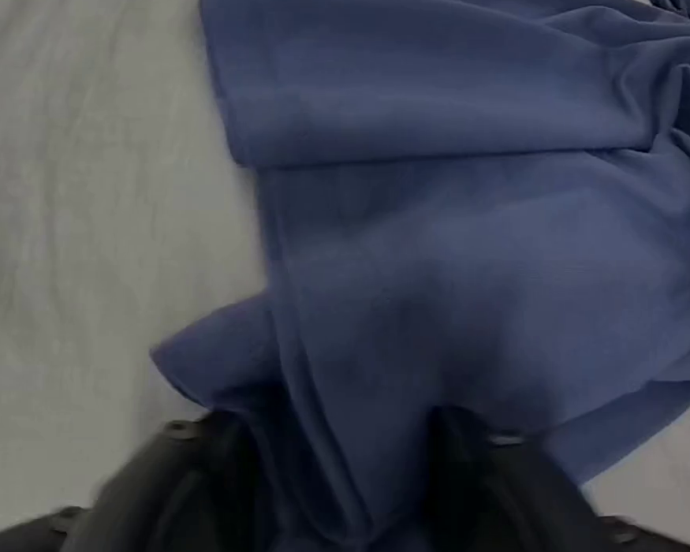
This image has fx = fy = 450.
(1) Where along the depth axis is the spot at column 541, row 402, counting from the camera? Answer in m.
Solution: approx. 0.141 m
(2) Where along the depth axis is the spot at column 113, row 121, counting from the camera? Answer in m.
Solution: approx. 0.148 m
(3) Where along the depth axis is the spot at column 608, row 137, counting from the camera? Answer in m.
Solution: approx. 0.173 m
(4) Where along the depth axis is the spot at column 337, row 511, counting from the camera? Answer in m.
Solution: approx. 0.128 m
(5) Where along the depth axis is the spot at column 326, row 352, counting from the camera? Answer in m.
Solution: approx. 0.135 m
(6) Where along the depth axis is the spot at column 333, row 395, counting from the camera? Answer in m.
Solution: approx. 0.132 m
